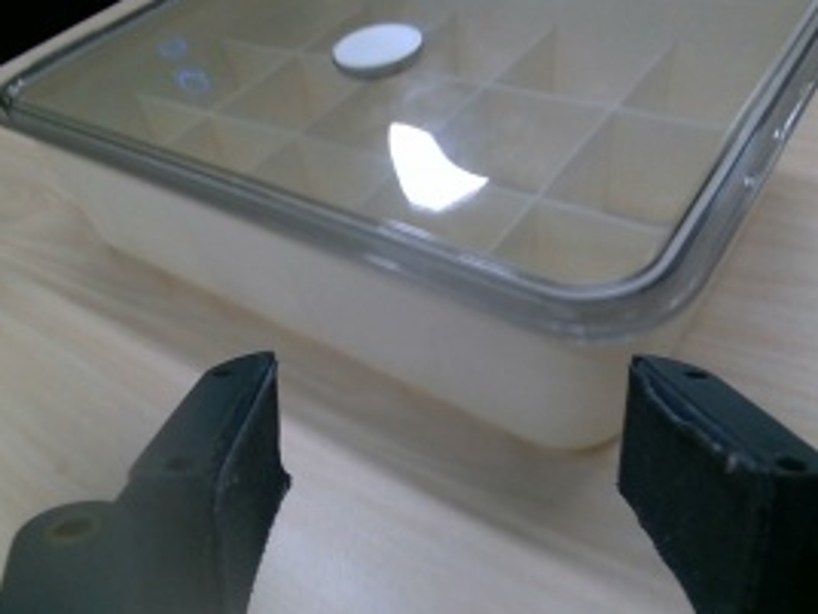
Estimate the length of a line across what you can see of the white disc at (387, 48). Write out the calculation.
Real size ~ 3.5 cm
Endpoints: (333, 59), (423, 41)
Apparent size = sqrt((423 - 333)**2 + (59 - 41)**2) = 92 px
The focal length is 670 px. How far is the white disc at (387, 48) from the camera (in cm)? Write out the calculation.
Distance = focal length * real size / apparent size = 670 * 3.5 / 92 = 25.5 cm
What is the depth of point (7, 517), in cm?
23.6
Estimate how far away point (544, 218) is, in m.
0.23
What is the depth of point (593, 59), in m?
0.31
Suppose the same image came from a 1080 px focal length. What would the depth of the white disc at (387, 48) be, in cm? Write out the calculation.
Distance = focal length * real size / apparent size = 1080 * 3.5 / 92 = 41.1 cm
